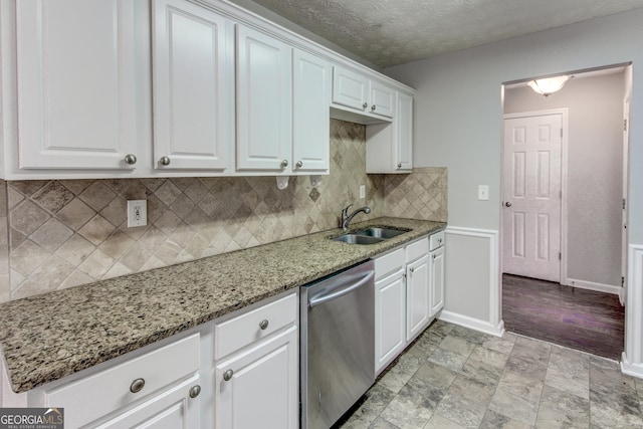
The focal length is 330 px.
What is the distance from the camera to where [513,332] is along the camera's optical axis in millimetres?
2924

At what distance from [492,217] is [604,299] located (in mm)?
1954

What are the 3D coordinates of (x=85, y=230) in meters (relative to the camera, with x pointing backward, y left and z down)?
(-1.39, 0.98, 0.07)

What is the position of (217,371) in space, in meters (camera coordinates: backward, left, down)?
(-1.19, 0.37, 0.56)

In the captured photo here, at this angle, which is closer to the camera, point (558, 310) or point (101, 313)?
point (101, 313)

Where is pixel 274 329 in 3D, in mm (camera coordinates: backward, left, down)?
(-1396, 195, 479)

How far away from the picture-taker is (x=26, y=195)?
4.10ft

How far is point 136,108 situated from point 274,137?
70 centimetres

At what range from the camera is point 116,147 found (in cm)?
119

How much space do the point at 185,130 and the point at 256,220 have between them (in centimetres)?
83

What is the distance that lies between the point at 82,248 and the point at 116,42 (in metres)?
0.82

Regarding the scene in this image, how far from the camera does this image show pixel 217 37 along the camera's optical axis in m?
1.49

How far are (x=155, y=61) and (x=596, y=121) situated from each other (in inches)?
178

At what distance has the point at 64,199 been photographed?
1.34m

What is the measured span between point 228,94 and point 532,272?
439 cm

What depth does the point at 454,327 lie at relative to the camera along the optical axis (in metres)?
3.03

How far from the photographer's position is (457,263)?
3055mm

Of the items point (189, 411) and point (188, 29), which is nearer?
point (189, 411)

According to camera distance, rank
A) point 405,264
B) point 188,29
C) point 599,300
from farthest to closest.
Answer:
1. point 599,300
2. point 405,264
3. point 188,29

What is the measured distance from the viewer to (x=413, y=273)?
2.52 meters

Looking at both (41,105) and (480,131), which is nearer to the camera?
(41,105)

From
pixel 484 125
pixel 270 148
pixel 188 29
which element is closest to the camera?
pixel 188 29

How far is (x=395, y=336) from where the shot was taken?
91.5 inches
